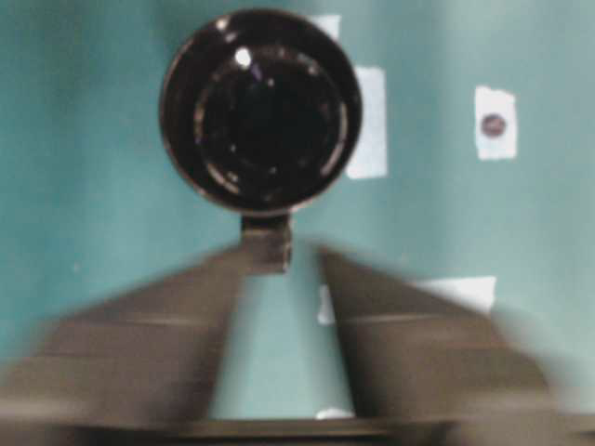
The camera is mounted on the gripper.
Tell me how far into the scene the cup holder near (262, 111) sits, measured from the camera. (in centimeters) 26.0 centimetres.
How much distance separates the camera from the point at (19, 111), in centimeters? 27.6 centimetres.
Now find how far the point at (61, 192) is from the cup holder near (262, 111). (in centimeters) 10.2 centimetres.
